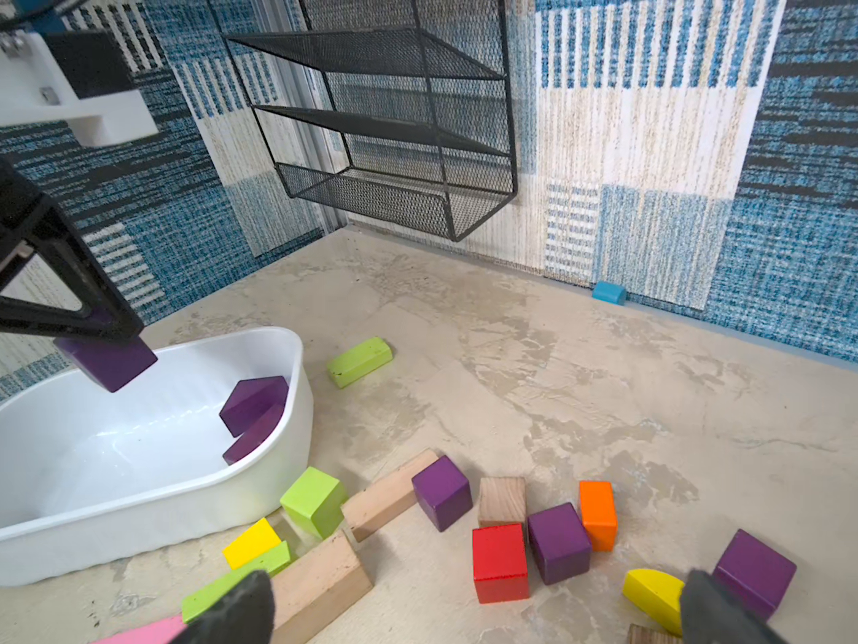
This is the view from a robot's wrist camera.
how far do I still have to push forward to be even with the dark purple cube @ (753,569)
Tell me briefly.

Looks like 3.5 inches.

Which direction and how far sideways to align the fingertips with the dark purple cube @ (753,569)? Tell me briefly.

Should be 5.7 inches to the right.

